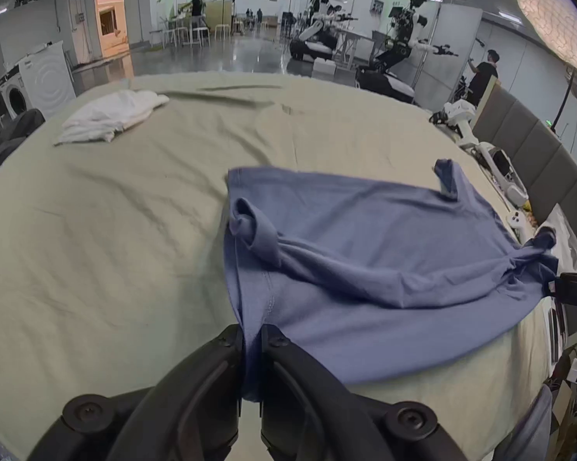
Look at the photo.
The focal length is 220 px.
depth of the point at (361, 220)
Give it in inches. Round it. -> 12 inches.
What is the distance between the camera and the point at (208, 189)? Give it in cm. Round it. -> 29 centimetres.
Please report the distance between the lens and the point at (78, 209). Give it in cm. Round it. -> 23 centimetres.
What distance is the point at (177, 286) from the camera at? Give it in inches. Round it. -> 8 inches.
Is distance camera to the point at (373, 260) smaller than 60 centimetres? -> Yep.
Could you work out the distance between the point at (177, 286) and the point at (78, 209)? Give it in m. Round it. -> 0.22 metres.
